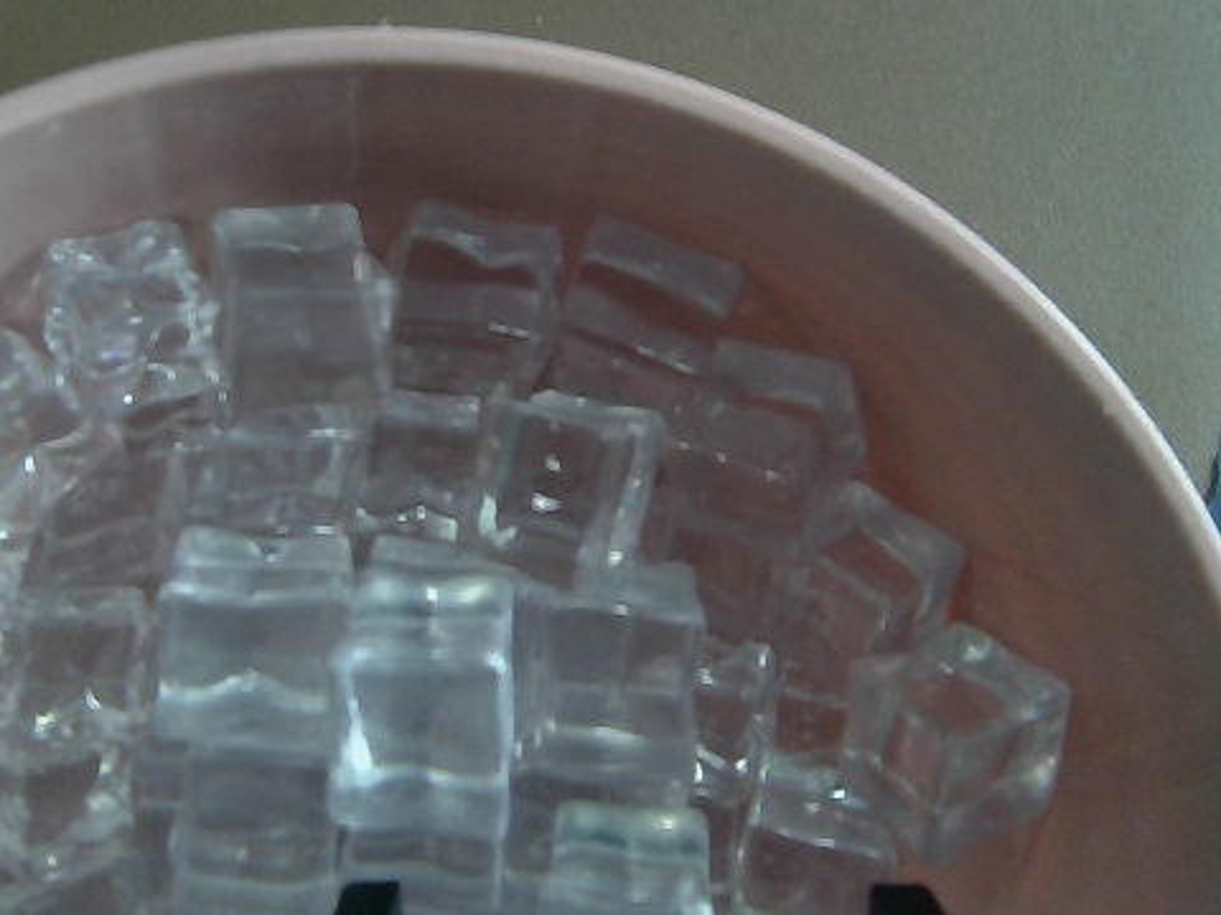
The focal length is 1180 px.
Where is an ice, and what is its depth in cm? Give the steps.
Position in the image: (955, 725)
Edge pixels: (852, 787), (1062, 682)
Size in pixels = √((1062 − 852)² + (787 − 682)²) = 235 px
Physical size ≈ 3.3 cm
Distance = focal length × physical size / size in pixels = 1180 × 3.3 / 235 = 16.6 cm
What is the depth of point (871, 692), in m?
0.170
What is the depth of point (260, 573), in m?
0.159
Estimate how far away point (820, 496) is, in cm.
17.3
